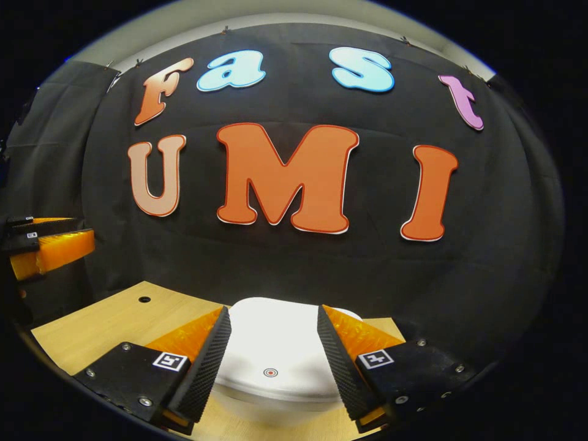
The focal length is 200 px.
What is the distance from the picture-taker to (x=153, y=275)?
62.3 centimetres

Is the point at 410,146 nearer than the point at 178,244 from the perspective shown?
Yes

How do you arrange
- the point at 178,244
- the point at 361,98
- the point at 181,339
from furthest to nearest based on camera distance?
1. the point at 178,244
2. the point at 361,98
3. the point at 181,339

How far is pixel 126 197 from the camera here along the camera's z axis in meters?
0.577

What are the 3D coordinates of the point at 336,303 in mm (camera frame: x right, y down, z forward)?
(135, 280, 533)

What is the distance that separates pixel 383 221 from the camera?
1.493ft

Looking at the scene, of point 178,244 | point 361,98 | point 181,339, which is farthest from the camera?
point 178,244

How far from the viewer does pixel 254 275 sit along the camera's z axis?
0.542 m

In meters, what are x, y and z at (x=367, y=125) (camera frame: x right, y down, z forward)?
(0.189, -0.262, 0.407)

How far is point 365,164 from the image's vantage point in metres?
0.429

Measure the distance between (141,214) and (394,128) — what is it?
869 mm

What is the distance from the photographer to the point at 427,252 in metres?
0.456

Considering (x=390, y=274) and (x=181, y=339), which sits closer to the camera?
(x=181, y=339)

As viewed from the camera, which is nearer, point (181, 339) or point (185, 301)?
point (181, 339)

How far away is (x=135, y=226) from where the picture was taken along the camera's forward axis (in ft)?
1.907

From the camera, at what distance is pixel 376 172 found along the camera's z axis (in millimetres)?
430

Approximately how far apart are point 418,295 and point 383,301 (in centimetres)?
12.4

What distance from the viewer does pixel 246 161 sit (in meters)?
0.457

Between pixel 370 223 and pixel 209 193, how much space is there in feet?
1.426

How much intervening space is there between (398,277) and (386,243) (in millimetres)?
134

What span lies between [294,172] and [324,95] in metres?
0.255

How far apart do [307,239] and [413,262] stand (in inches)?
12.51

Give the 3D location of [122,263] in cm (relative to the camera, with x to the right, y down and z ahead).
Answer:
(-73.7, 20.9, 59.1)
